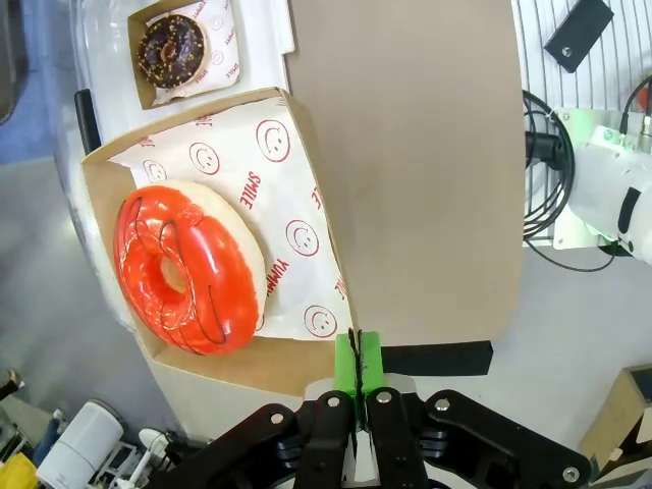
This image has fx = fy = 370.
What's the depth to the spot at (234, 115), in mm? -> About 143 millimetres.
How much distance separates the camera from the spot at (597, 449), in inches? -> The camera is 58.5 inches from the spot at (597, 449).
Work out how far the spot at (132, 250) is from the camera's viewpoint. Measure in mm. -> 159 millimetres.
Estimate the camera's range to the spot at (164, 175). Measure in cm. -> Somewhere near 17.0 centimetres.
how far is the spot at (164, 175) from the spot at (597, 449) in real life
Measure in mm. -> Just about 2434 millimetres.
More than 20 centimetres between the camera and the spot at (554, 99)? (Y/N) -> Y
